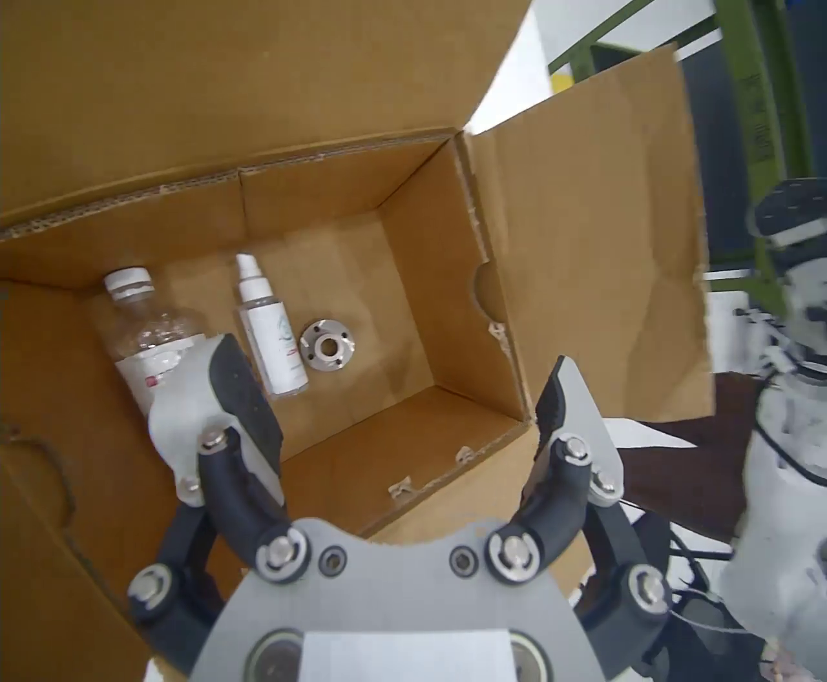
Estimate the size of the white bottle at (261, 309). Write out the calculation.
Physical size ≈ 13.8 cm
Edges: (243, 254), (289, 394)
Size in the image = √((289 − 243)² + (394 − 254)²) = 147 px
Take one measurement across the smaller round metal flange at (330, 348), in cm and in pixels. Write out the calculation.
Physical size ≈ 5.5 cm
Edges: (308, 326), (345, 364)
Size in the image = √((345 − 308)² + (364 − 326)²) = 53 px
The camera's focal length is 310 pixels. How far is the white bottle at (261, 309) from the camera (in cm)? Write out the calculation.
Depth = focal length × physical size / size in the image = 310 × 13.8 / 147 = 29.1 cm
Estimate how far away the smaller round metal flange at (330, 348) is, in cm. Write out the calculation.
Depth = focal length × physical size / size in the image = 310 × 5.5 / 53 = 32.2 cm
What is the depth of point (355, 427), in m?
0.352
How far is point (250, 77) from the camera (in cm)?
11.7
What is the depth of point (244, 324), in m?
0.292
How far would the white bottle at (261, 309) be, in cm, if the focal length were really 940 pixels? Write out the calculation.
Depth = focal length × physical size / size in the image = 940 × 13.8 / 147 = 88.2 cm
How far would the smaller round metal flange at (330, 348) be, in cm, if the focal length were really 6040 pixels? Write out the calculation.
Depth = focal length × physical size / size in the image = 6040 × 5.5 / 53 = 626.8 cm
